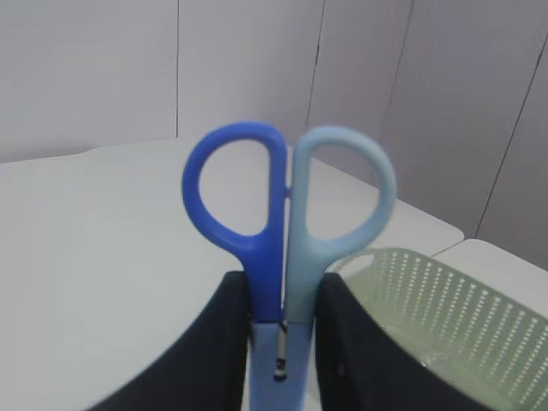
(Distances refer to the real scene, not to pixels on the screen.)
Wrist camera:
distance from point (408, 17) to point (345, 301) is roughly 139.6 centimetres
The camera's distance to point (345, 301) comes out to 9.9 centimetres.
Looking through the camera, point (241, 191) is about 74.1 centimetres away.
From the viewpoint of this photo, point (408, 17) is 131.3 centimetres away.
